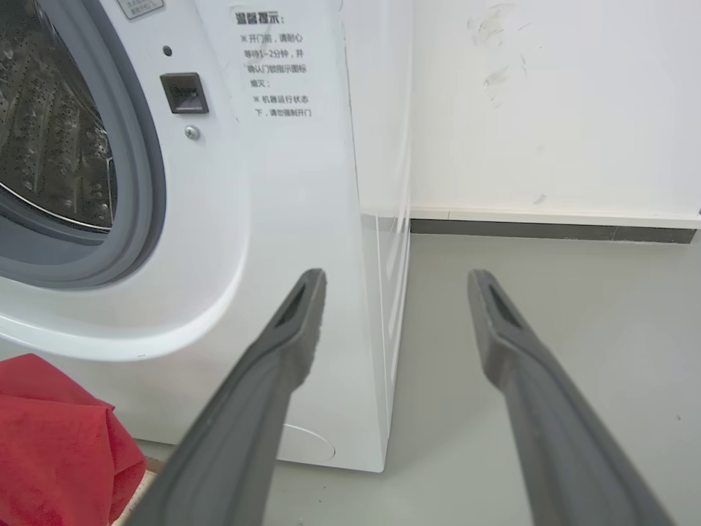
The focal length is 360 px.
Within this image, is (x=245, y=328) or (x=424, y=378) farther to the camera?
(x=424, y=378)

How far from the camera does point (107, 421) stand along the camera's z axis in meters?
0.27

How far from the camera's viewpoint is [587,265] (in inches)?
30.12

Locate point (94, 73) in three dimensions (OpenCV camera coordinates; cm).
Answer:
(-14.8, -11.0, 21.9)

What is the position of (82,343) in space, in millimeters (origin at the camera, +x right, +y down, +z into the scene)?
(-284, 86, 409)

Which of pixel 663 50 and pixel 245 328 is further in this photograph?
pixel 663 50

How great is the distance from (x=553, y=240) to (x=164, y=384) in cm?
85.4

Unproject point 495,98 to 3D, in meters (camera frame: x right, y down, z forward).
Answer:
(0.296, -0.338, 0.706)

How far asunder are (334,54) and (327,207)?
84 mm

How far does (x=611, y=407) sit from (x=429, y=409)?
0.926 feet

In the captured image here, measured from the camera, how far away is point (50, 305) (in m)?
0.39

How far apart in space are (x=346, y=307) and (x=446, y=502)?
1.142ft

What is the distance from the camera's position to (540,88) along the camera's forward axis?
0.67 m

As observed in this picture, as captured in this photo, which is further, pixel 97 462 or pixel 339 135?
pixel 97 462

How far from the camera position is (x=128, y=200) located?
0.903ft

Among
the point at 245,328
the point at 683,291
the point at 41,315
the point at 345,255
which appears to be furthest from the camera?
the point at 683,291

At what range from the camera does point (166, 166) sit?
25.6 centimetres

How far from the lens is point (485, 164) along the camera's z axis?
792 millimetres

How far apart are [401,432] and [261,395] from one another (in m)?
0.52

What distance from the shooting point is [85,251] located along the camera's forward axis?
0.37 metres

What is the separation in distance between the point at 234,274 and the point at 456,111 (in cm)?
64.5

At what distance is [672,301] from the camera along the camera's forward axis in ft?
2.15

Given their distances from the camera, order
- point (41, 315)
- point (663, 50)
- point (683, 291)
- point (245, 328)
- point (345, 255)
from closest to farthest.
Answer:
point (345, 255) < point (245, 328) < point (41, 315) < point (663, 50) < point (683, 291)
